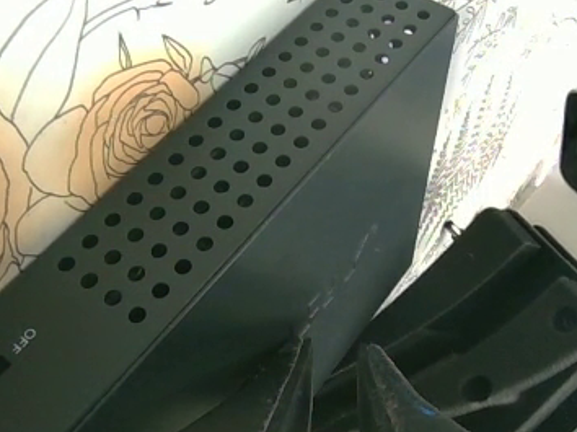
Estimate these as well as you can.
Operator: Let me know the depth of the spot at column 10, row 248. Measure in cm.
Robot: It's 9.6 cm away.
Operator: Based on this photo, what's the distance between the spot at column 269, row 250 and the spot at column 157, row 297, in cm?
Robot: Roughly 2.2 cm in a straight line.
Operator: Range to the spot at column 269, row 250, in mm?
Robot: It's roughly 110 mm from the lens.
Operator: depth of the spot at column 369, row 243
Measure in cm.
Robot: I'd estimate 15.4 cm.
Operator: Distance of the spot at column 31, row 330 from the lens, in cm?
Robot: That's 9.5 cm.
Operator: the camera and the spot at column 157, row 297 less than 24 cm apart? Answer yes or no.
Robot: Yes
